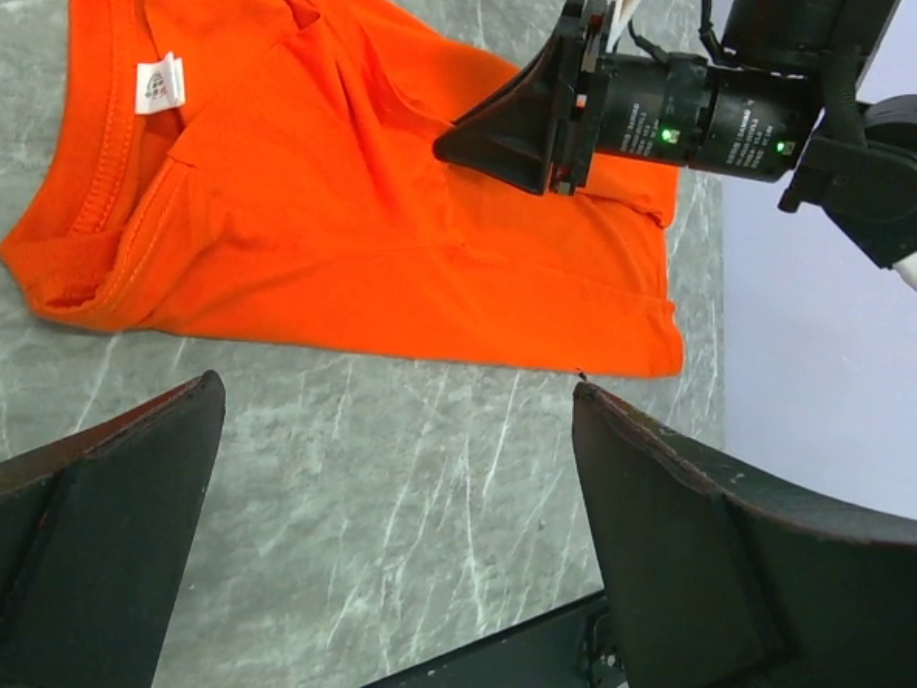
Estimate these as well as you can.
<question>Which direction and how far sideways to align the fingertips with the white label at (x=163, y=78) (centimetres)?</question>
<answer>11.4 centimetres to the left.</answer>
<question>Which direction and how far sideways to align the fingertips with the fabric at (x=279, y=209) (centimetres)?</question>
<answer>7.3 centimetres to the left.</answer>
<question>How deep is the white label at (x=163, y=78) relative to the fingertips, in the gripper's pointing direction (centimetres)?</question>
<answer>Approx. 17.8 centimetres.</answer>
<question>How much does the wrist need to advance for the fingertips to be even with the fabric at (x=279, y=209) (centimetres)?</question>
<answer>Approx. 17.4 centimetres.</answer>
